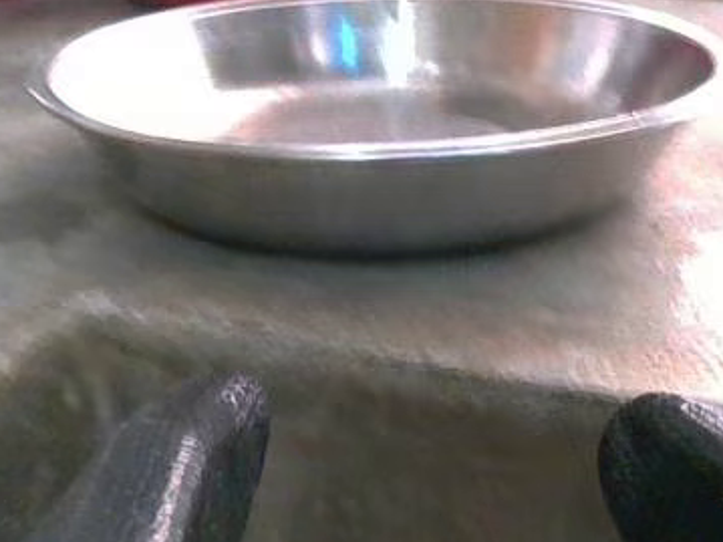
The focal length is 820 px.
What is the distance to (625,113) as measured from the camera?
232 millimetres

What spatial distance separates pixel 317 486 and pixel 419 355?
38 mm

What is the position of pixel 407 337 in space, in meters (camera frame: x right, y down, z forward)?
(0.009, 0.012, 0.149)

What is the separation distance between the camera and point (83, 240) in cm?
19.3

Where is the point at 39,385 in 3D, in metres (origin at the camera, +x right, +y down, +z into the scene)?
(-0.060, 0.021, 0.152)

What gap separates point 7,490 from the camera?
0.15 m

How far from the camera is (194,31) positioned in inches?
10.47

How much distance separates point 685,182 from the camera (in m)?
0.21

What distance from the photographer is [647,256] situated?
17.4 centimetres

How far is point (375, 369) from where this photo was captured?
0.473ft

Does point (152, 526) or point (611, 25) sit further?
point (611, 25)

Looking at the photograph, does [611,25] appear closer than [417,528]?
No

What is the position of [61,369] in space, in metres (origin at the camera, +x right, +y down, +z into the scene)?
(-0.057, 0.019, 0.157)

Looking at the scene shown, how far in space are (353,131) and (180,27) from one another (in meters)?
0.07

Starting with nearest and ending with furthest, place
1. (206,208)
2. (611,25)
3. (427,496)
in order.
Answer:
(427,496) → (206,208) → (611,25)

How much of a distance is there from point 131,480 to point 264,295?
0.10 m

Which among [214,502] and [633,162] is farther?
[633,162]

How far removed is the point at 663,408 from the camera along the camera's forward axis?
0.10 meters

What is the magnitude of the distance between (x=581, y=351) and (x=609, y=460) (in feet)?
0.12

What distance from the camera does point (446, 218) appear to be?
0.537 feet

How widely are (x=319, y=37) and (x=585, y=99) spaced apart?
91mm

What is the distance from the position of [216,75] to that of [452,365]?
0.16m

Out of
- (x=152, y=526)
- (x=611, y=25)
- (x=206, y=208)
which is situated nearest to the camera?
(x=152, y=526)
